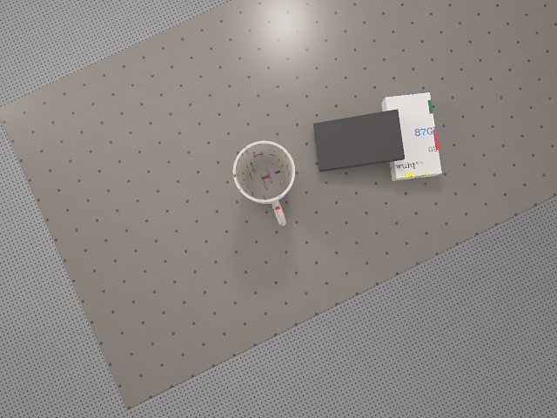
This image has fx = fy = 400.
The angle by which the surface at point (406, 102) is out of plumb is 90°.
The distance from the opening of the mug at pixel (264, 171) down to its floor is 4in.
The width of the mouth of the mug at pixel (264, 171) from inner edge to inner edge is 3in.
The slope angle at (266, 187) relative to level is 0°.
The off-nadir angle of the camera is 5°.
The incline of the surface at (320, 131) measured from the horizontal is 12°.
